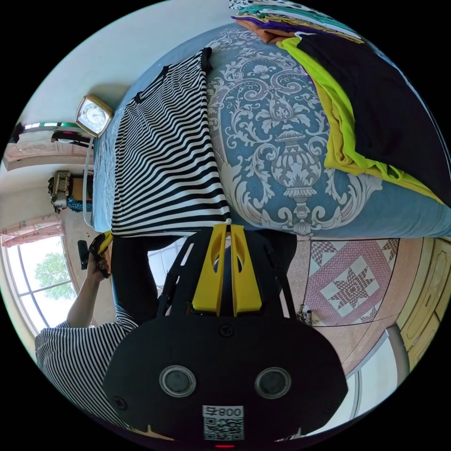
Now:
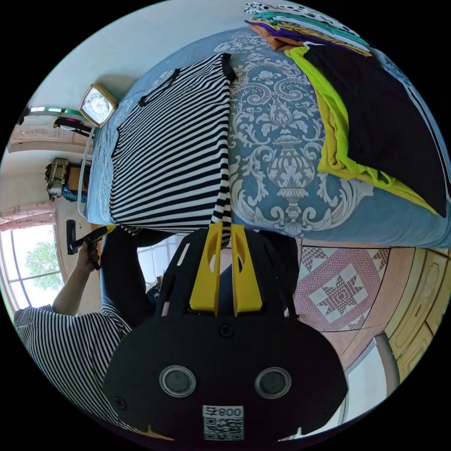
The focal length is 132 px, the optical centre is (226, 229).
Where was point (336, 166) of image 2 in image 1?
[343, 161]
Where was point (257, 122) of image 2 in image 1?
[257, 119]
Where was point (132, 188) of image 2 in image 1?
[135, 195]
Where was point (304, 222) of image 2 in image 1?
[313, 222]
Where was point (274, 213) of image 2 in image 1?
[282, 214]
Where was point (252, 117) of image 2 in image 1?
[251, 114]
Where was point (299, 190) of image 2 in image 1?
[306, 188]
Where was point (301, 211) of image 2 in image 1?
[310, 210]
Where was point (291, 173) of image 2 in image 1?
[297, 170]
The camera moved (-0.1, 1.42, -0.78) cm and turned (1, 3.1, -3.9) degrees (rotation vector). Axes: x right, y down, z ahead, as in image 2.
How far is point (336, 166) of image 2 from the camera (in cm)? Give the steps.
Match in image 1: (343, 161)
Lens distortion: too large to triangulate
Estimated depth: about 15.7 cm
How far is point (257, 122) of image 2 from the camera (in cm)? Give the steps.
Match in image 1: (257, 119)
Lens distortion: too large to triangulate
Estimated depth: about 23.9 cm
